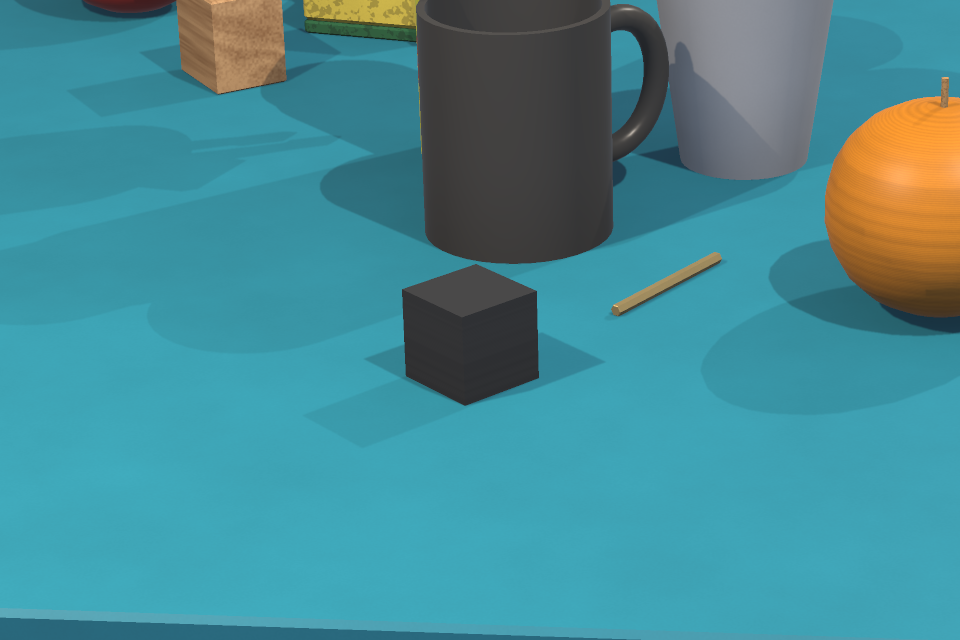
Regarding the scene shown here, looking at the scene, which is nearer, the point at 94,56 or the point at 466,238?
the point at 466,238

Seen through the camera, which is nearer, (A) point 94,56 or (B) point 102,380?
(B) point 102,380

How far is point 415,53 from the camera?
4.137 feet

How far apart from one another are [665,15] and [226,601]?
1.223ft

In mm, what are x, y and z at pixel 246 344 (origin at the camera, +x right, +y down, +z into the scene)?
(-81, 8, 976)

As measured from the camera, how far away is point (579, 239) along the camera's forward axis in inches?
40.91

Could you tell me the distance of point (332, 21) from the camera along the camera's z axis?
1287 mm

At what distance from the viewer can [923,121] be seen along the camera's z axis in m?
0.95

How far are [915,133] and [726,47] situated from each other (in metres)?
0.14

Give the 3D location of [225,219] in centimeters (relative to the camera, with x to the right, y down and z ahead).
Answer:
(-9.7, -3.8, 108.4)

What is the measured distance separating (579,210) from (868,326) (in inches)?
4.81

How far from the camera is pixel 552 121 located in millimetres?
1015

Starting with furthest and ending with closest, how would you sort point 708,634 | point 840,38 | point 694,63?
point 840,38
point 694,63
point 708,634

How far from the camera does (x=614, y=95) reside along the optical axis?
47.30 inches

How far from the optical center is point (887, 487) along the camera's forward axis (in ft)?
2.83

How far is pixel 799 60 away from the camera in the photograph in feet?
3.56

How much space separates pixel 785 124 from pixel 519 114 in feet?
0.44
